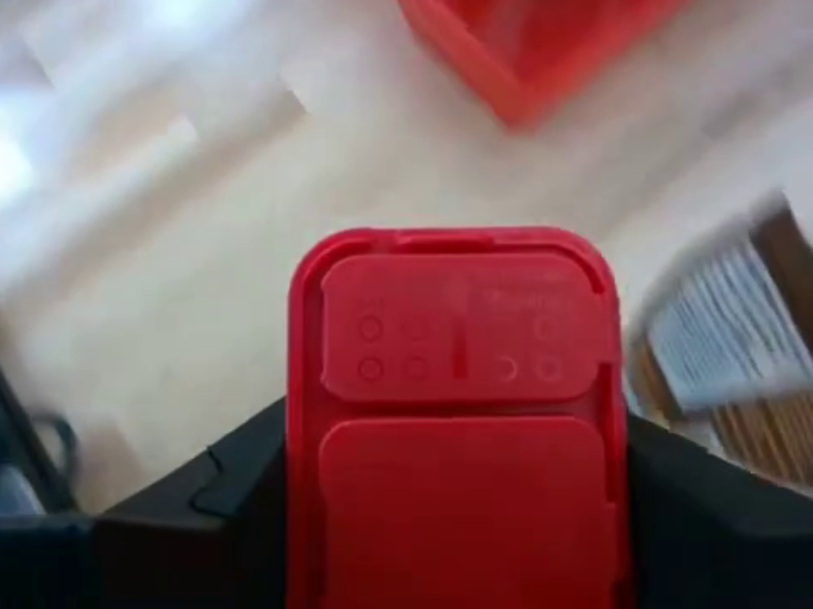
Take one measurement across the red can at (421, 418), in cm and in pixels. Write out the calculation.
Real size ~ 4.7 cm
Endpoints: (287, 418), (625, 418)
Size in the image = 625 - 287 = 338 px
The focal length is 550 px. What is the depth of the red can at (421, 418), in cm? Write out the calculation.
Distance from the camera = focal length * real size / size in the image = 550 * 4.7 / 338 = 7.6 cm
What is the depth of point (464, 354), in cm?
7.4
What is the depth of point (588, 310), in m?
0.07
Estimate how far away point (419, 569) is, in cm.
7.2
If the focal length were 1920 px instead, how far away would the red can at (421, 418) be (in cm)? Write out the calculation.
Distance from the camera = focal length * real size / size in the image = 1920 * 4.7 / 338 = 26.7 cm
